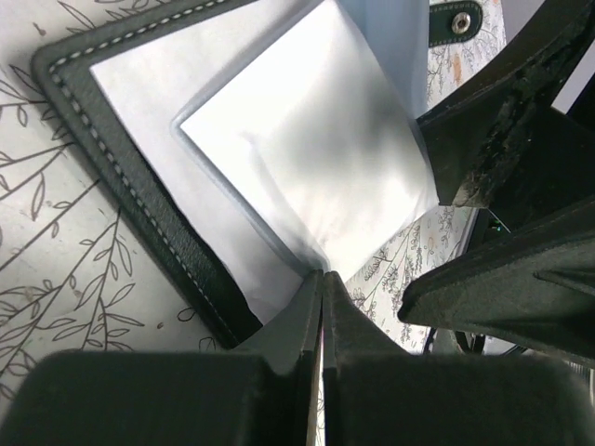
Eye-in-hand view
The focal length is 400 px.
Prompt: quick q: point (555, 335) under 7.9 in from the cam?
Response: yes

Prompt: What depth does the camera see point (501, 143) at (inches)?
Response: about 6.0 in

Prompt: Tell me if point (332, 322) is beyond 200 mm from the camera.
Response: no

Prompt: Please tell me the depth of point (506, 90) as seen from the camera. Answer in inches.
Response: about 5.3 in

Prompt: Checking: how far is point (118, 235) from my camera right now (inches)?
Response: about 3.8 in

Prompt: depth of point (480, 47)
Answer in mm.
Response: about 353 mm

